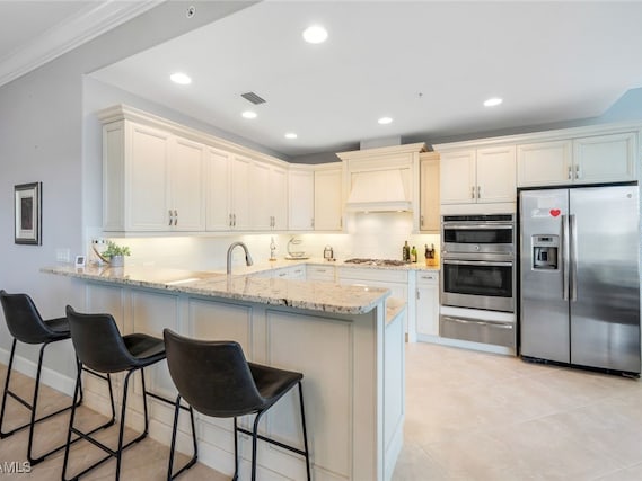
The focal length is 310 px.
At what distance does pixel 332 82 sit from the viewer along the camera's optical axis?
9.08 feet

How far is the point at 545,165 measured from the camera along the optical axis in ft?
11.4

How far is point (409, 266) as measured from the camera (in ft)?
13.6

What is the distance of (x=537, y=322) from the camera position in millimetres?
3415

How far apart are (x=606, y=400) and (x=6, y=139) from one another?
6130 mm

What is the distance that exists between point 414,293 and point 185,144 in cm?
318

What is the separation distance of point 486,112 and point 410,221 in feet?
5.55

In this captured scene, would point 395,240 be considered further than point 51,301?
Yes

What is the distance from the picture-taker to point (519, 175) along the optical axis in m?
3.57

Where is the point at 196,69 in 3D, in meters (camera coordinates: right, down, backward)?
(-1.01, -1.39, -2.53)

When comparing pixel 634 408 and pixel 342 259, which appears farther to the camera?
pixel 342 259

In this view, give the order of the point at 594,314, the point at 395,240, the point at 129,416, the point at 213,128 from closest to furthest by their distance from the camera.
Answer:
the point at 129,416 < the point at 594,314 < the point at 213,128 < the point at 395,240

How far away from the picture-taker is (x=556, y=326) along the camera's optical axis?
131 inches

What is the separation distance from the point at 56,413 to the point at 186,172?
227cm

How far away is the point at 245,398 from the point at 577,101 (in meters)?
4.10

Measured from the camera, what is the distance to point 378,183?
442cm

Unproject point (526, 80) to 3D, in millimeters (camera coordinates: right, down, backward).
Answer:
(1783, -1395, -2774)

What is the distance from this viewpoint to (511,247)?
3.55 m

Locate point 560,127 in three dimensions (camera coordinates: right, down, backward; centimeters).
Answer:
(285, -135, -382)

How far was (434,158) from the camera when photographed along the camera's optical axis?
419 cm

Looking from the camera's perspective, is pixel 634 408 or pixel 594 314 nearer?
pixel 634 408

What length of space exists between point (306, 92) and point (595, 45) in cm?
220

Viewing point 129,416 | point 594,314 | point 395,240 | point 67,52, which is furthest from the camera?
point 395,240
